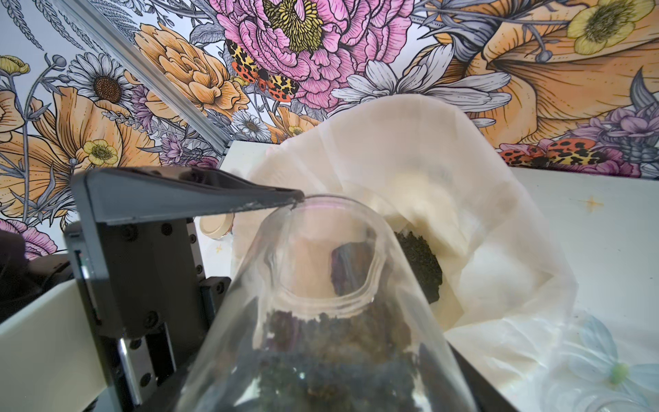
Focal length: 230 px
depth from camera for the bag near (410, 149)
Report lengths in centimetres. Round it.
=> Around 27 centimetres.
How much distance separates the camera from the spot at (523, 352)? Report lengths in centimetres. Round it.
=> Around 14 centimetres.
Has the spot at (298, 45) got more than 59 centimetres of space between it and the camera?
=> No.
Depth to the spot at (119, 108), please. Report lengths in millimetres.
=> Around 563 millimetres.
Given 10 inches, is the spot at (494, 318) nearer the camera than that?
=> Yes.
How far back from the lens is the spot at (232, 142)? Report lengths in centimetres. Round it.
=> Around 79 centimetres.
